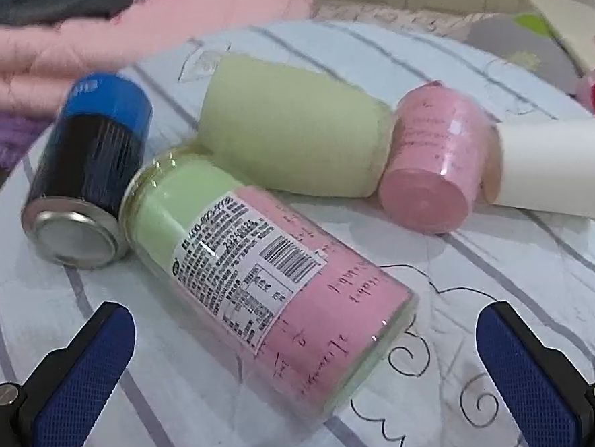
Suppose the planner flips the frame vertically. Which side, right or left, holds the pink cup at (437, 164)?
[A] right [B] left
A
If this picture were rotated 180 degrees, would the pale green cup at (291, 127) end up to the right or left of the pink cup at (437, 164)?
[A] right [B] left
A
